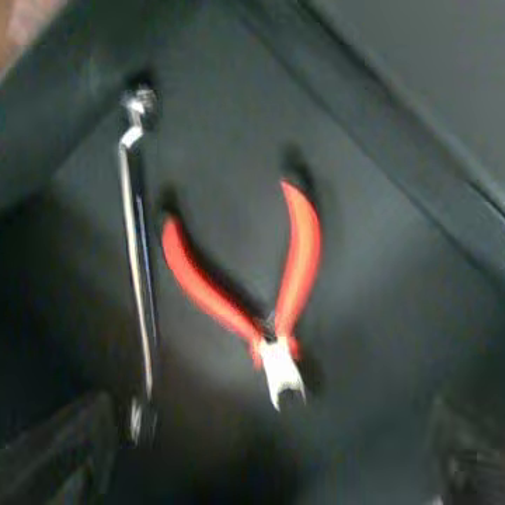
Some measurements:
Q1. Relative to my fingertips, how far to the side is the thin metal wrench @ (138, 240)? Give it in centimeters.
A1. left by 6.4 cm

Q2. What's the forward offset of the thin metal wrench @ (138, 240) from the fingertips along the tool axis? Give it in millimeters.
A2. 126 mm

